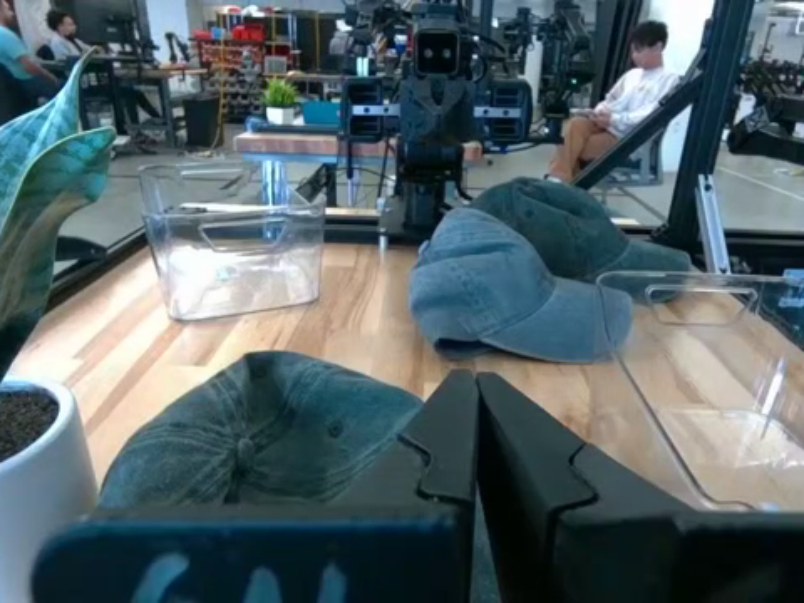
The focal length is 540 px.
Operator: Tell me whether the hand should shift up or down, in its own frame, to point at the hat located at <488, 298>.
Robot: down
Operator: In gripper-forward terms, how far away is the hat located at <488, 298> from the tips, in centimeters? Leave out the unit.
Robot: 36.1
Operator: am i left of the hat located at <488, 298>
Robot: Yes
